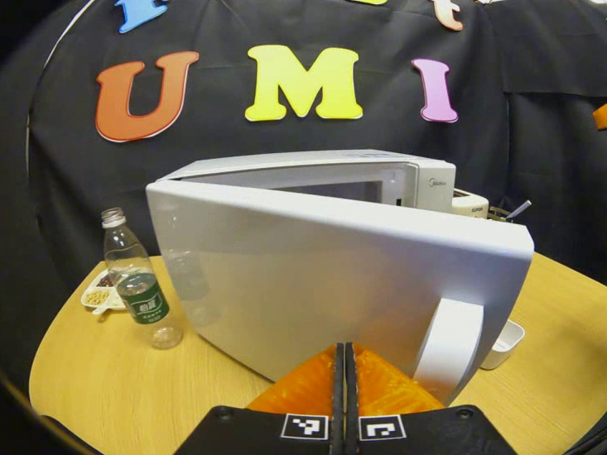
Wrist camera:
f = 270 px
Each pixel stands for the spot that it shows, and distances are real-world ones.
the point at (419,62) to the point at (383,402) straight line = 997 mm
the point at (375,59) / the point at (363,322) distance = 878 mm
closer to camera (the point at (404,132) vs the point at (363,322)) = the point at (363,322)
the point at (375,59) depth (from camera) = 669 mm
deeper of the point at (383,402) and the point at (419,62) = the point at (419,62)
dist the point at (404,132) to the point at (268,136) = 423 mm
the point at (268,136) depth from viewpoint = 655 mm
